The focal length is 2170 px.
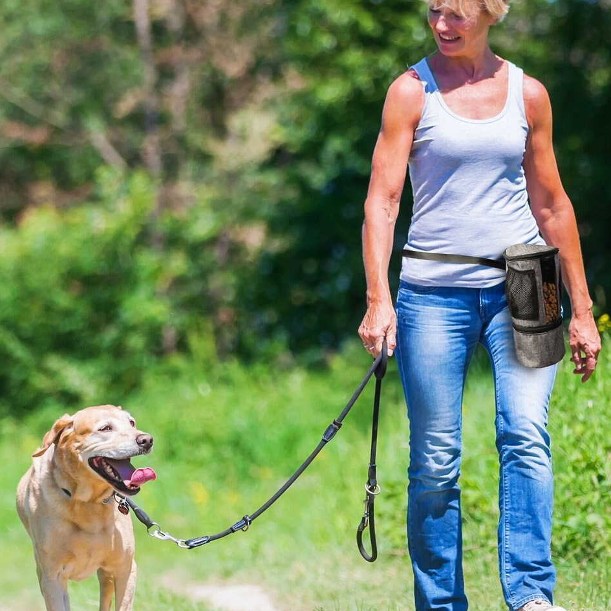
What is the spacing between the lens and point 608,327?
40.2ft

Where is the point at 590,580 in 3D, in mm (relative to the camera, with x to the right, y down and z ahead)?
(1254, 1208, 9538)

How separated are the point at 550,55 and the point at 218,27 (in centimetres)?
934

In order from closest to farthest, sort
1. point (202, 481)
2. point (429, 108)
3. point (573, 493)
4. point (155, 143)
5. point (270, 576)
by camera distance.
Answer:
point (429, 108) → point (573, 493) → point (270, 576) → point (202, 481) → point (155, 143)

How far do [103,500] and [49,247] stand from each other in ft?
62.3

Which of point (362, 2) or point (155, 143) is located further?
point (155, 143)

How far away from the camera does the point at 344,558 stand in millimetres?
13018

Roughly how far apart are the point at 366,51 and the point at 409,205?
6.83 feet

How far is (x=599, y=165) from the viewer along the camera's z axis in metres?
22.3

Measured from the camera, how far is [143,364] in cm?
2719

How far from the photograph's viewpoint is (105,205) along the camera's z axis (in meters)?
29.1

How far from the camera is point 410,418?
307 inches

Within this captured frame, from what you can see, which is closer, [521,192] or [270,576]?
[521,192]

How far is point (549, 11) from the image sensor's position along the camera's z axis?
2502 centimetres

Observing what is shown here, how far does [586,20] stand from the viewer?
2369 centimetres

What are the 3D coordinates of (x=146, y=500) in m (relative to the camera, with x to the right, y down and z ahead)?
(-1.41, 1.72, 19.21)

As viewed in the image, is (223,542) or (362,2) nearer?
(223,542)

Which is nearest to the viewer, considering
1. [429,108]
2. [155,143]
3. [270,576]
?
[429,108]

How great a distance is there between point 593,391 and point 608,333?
188cm

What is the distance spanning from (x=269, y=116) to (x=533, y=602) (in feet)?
81.7

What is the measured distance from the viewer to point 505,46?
83.2ft

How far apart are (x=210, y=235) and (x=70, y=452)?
22.3 meters

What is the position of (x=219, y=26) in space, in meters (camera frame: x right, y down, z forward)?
(-1.31, -4.23, 32.98)
